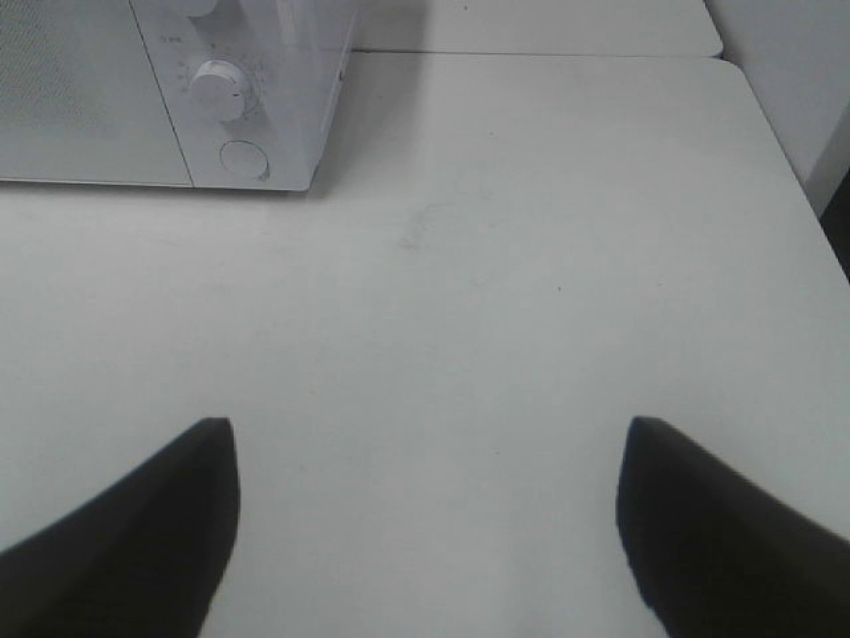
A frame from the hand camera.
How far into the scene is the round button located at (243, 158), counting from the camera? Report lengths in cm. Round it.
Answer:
~50 cm
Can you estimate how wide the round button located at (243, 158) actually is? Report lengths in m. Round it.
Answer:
~0.04 m
